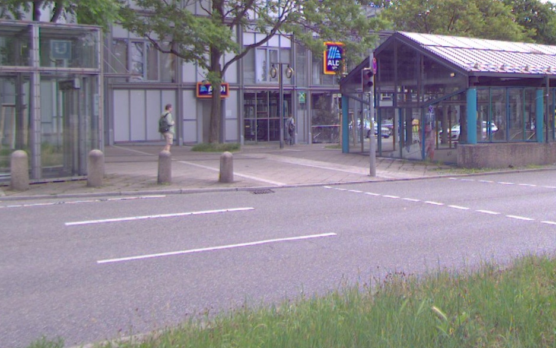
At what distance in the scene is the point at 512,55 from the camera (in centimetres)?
2084

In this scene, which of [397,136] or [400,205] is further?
[397,136]

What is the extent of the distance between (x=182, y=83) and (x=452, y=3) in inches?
573

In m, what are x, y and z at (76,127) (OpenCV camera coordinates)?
(-4.86, -1.13, 15.05)

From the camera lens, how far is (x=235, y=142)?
26.6 m

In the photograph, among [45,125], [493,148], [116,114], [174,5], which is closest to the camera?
[493,148]

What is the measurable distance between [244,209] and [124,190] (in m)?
4.25

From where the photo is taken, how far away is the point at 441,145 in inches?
1063

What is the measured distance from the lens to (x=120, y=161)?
58.7 ft

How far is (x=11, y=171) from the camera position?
13169 millimetres

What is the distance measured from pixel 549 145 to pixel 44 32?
16531mm

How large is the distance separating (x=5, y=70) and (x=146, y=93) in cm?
1374

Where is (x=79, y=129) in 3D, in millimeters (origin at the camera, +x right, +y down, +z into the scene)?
(-5077, -1138, 16019)

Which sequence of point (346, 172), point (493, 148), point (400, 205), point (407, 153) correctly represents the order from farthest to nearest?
point (407, 153), point (493, 148), point (346, 172), point (400, 205)

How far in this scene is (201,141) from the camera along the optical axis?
26.0 metres

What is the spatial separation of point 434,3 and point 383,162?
575 inches

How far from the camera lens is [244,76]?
105 ft

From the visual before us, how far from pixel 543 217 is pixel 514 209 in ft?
2.74

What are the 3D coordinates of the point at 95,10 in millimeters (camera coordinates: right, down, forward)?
(-4790, -4173, 15982)

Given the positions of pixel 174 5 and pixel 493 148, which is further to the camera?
pixel 174 5

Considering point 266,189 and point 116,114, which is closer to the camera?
point 266,189

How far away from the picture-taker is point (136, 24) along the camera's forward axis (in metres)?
25.7

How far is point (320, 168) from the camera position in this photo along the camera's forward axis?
16.9 m
